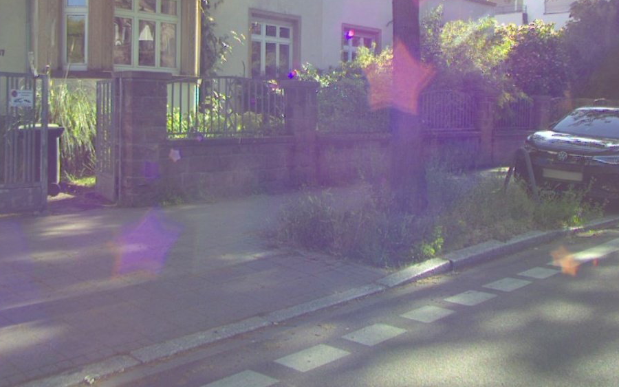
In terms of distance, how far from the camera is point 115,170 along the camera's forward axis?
9.15 metres

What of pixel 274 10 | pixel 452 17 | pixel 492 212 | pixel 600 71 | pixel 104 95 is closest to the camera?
pixel 492 212

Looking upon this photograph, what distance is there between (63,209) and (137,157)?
1.19m

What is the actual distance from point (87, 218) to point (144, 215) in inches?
27.5

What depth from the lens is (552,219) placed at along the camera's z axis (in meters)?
9.48

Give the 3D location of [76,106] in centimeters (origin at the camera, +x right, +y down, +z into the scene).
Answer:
(-408, -144, 1151)

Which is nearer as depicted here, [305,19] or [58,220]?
[58,220]

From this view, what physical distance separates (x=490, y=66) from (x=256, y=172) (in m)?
13.2

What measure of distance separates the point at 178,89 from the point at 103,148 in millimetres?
4768

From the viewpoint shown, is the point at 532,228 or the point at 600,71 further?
the point at 600,71

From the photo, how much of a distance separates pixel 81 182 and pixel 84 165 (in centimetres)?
118

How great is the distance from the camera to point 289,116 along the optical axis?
37.9 ft

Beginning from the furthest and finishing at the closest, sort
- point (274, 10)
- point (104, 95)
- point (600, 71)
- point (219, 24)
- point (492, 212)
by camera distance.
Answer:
point (600, 71)
point (274, 10)
point (219, 24)
point (104, 95)
point (492, 212)

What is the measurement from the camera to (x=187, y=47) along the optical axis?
47.0 ft

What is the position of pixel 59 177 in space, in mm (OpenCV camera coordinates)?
(-3964, -229, 10482)

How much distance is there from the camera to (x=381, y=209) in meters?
8.69

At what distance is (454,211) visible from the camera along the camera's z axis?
27.6 ft

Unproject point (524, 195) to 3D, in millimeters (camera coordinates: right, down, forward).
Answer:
(3044, 1, 10352)

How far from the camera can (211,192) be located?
994 cm

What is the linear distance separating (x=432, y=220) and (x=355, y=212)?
0.88m

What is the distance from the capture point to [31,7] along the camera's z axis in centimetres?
1268

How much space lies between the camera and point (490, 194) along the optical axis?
9102 mm

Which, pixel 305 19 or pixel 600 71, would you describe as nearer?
pixel 305 19
